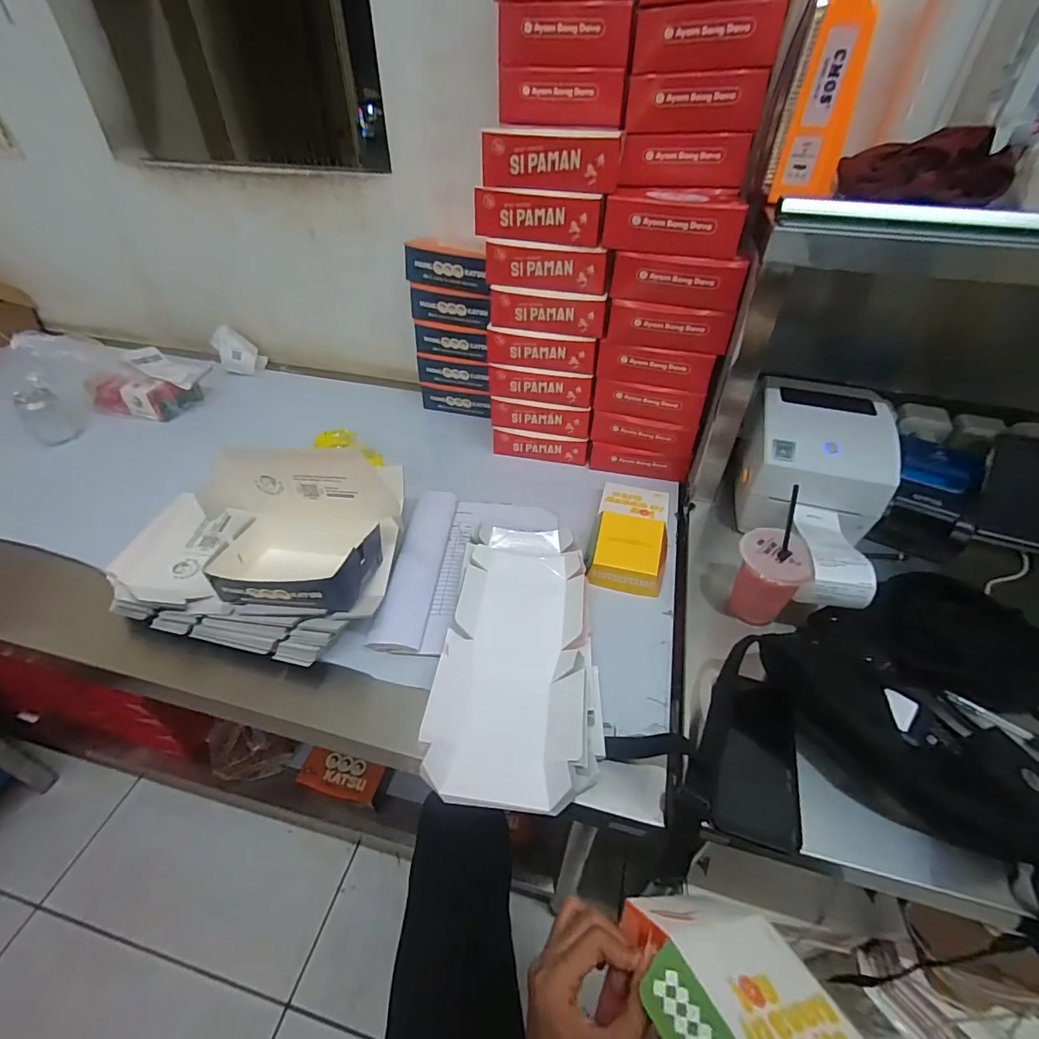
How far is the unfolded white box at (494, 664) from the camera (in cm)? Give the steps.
Edges: (519, 551), (499, 809)
Real size ≈ 31.9 cm
Size in pixels = √((519 − 499)² + (809 − 551)²) = 259 px
Focal length ≈ 500 px
Depth = focal length × real size / size in pixels = 500 × 31.9 / 259 = 61.6 cm
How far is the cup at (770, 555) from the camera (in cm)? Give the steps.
Edges: (797, 485), (749, 624)
Real size ≈ 18.3 cm
Size in pixels = √((797 − 749)² + (624 − 485)²) = 147 px
Depth = focal length × real size / size in pixels = 500 × 18.3 / 147 = 62.2 cm
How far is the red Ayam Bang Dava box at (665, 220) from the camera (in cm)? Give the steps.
Edges: (604, 216), (743, 229)
Real size ≈ 18.9 cm
Size in pixels = √((743 − 604)² + (229 − 216)²) = 140 px
Depth = focal length × real size / size in pixels = 500 × 18.9 / 140 = 67.5 cm
